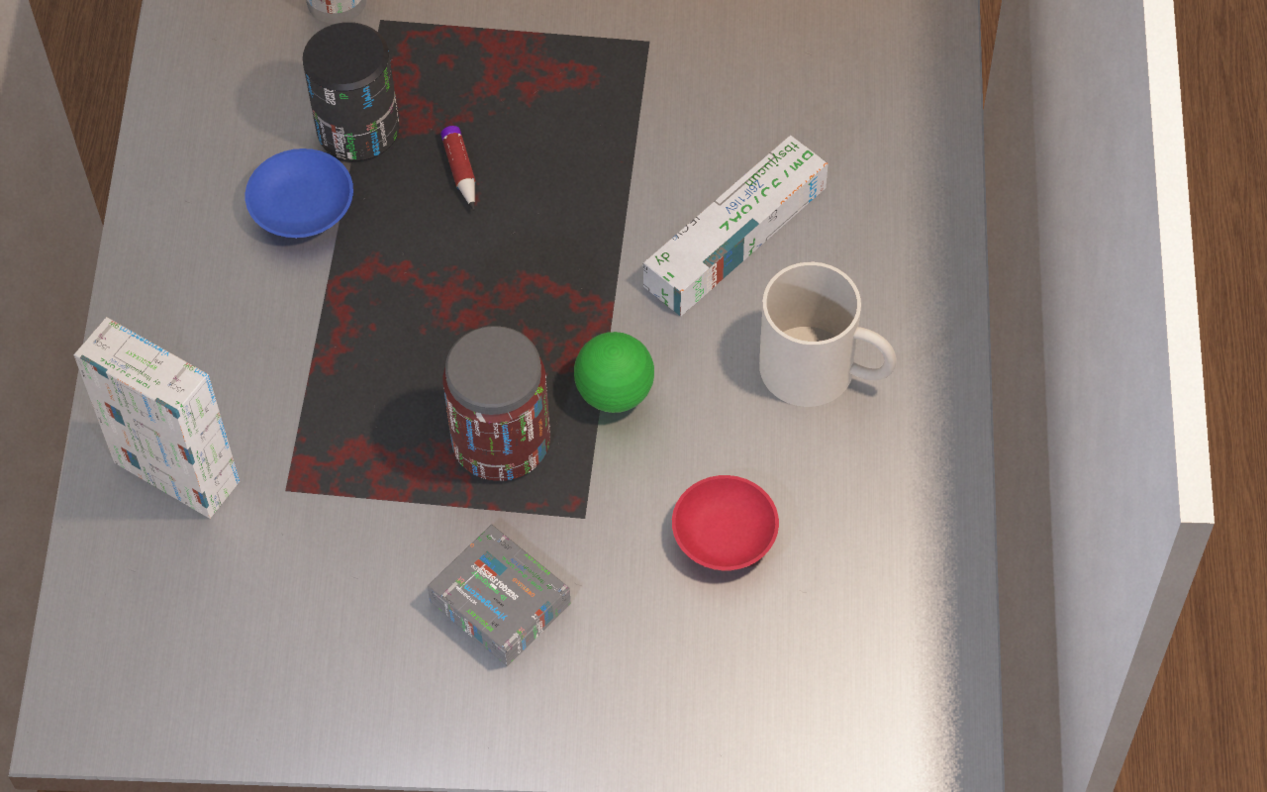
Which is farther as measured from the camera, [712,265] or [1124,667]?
[712,265]

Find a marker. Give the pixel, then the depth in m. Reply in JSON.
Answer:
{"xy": [459, 162], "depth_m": 2.314}

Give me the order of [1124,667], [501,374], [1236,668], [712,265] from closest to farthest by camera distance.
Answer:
[1124,667]
[501,374]
[712,265]
[1236,668]

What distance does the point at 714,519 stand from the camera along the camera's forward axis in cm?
214.8

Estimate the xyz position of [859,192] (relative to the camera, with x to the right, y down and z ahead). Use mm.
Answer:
(198, -178, 2315)

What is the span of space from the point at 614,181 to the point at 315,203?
0.860 ft

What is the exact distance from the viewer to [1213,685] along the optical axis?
9.746ft

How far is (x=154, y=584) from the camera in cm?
212.9

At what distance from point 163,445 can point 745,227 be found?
1.731 ft

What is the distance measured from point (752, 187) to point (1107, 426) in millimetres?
483

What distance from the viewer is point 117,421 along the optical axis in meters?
2.10

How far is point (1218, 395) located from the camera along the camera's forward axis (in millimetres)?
3162

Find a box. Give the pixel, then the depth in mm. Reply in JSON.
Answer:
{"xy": [158, 417], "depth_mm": 2039}

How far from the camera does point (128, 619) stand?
6.935ft

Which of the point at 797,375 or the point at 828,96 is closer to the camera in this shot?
the point at 797,375

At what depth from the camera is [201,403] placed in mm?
2041

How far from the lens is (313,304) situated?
2.26 meters

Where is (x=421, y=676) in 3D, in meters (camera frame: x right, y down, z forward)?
(-0.167, 0.221, 2.085)

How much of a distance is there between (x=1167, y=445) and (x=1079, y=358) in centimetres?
41.9
